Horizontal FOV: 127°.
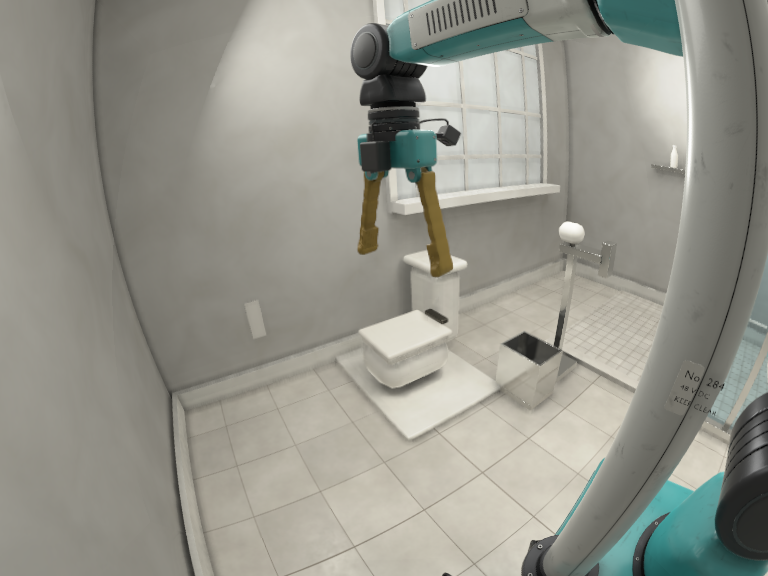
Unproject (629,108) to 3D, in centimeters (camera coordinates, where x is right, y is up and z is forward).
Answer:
(206.2, 150.8, 211.5)

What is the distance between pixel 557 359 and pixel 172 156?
2.08m

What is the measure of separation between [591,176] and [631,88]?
92.6 cm

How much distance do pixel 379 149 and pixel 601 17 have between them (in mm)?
268

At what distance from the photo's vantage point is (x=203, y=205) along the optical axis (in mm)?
1472

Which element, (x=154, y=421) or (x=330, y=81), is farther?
(x=330, y=81)

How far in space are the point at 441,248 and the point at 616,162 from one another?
299.8cm

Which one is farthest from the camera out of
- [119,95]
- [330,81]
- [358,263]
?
[358,263]

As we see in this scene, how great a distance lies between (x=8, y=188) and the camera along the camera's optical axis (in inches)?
15.92

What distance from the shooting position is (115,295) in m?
1.15

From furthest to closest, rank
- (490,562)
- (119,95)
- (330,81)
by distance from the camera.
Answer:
(330,81) → (119,95) → (490,562)

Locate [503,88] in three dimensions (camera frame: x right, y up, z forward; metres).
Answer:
(0.881, 1.471, 2.155)

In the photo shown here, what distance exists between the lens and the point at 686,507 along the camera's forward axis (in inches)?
8.41

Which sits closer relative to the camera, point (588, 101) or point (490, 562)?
point (490, 562)

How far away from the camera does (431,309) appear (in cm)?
192.6

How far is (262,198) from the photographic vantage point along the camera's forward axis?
1.62 metres

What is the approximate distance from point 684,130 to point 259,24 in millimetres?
2986

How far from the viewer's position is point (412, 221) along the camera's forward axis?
2.13 m

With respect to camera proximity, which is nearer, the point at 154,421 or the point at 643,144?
the point at 154,421

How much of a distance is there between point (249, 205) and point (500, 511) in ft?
5.75

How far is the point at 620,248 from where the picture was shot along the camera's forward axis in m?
2.62

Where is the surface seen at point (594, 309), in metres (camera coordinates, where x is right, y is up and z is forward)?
(1.693, -0.173, 2.426)

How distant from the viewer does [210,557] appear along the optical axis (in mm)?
894
